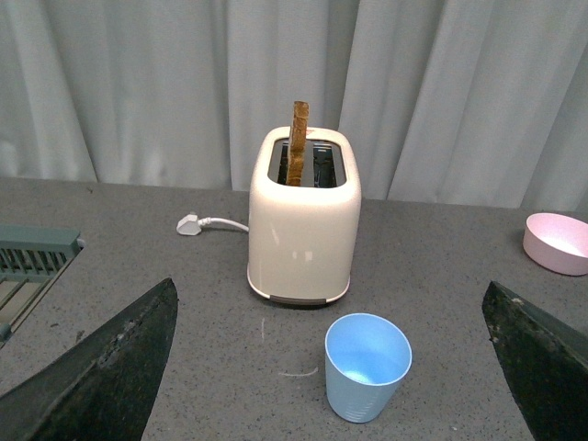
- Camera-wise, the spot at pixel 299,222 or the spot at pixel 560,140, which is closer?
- That's the spot at pixel 299,222.
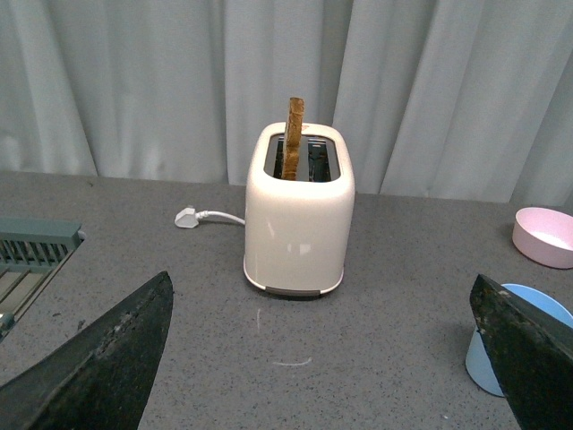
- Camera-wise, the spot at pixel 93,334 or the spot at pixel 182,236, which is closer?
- That's the spot at pixel 93,334.
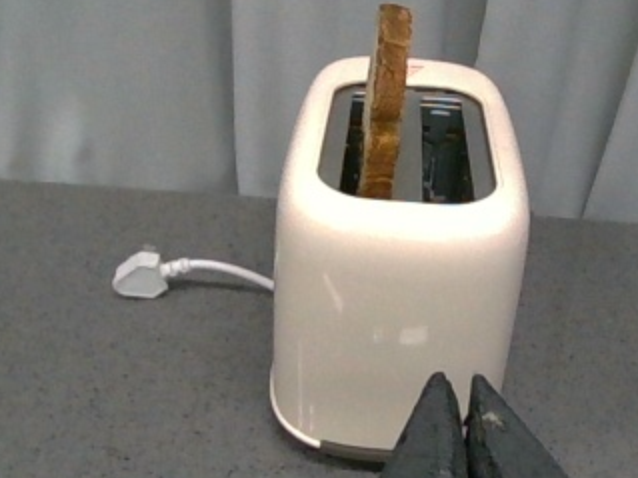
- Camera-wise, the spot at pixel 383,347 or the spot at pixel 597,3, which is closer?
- That's the spot at pixel 383,347.
